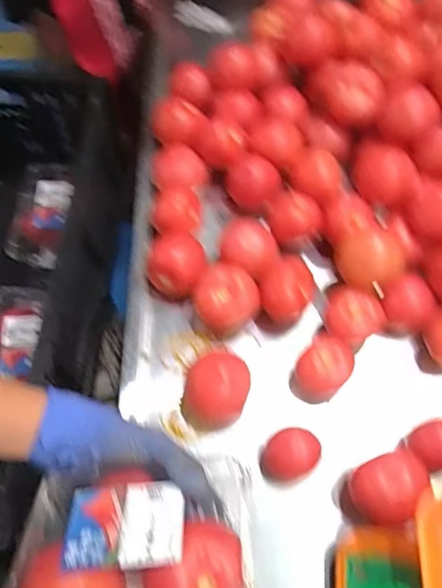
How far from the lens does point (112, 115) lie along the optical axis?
0.755 meters

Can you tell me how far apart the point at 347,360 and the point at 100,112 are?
0.488 meters

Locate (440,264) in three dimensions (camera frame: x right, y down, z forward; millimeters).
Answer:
(241, -33, 578)

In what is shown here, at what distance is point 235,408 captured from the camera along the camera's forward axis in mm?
544

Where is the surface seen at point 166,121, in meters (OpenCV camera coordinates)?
(-0.067, -0.214, 0.660)

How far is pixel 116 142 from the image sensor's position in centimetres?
76.6

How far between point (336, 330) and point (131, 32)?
61.9cm

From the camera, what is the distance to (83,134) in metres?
0.764

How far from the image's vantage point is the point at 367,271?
1.924ft

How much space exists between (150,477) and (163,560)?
6.9 cm

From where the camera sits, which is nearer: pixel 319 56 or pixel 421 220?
pixel 421 220

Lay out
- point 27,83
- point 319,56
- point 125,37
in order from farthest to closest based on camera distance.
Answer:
point 125,37, point 27,83, point 319,56

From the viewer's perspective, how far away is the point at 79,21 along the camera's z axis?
2.774ft

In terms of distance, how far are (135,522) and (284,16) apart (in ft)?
2.180

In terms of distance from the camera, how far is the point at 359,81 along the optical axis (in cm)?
64.0

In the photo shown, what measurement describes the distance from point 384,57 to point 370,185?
0.511ft

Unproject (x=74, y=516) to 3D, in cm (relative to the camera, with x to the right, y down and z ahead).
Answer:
(-10.4, 15.9, 37.8)

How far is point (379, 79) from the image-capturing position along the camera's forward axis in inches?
25.12

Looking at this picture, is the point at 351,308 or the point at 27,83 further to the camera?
the point at 27,83

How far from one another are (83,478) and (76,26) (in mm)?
727

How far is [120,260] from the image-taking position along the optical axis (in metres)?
0.666

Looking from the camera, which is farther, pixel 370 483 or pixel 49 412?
pixel 370 483

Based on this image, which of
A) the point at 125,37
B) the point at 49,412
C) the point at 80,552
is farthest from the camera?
the point at 125,37
